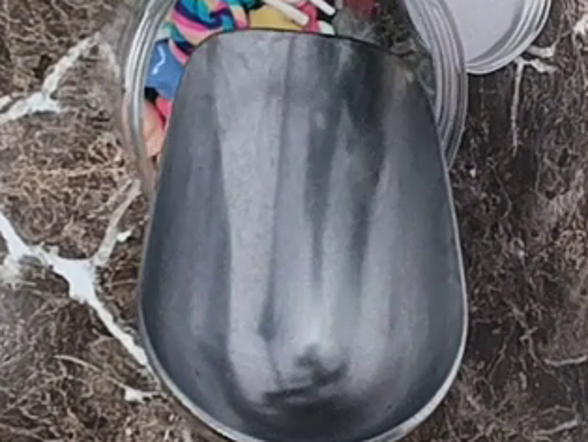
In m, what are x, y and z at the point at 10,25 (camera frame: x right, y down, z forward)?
(-0.097, -0.065, 0.197)

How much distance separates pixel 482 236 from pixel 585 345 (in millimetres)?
130

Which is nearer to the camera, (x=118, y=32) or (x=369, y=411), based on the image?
(x=369, y=411)

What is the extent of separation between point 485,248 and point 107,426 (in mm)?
196

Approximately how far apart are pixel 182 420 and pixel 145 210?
9.7 centimetres

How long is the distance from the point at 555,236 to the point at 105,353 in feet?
0.77

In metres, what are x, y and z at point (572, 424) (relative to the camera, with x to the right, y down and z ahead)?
(0.185, 0.140, 0.390)

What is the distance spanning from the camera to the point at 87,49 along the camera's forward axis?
21.0 cm

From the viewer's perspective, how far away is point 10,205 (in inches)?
8.45

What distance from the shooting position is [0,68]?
0.20 metres

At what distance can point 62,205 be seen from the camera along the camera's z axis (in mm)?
223

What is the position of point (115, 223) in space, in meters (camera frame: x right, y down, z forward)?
(-0.066, 0.002, 0.232)

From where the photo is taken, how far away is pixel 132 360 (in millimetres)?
251

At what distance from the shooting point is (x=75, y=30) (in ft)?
0.68

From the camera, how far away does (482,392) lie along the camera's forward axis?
34.0 cm

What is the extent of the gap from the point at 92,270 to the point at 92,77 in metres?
0.07

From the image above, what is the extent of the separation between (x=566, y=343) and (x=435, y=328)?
0.942 feet

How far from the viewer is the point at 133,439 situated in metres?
0.26

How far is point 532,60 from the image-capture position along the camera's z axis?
0.29 meters
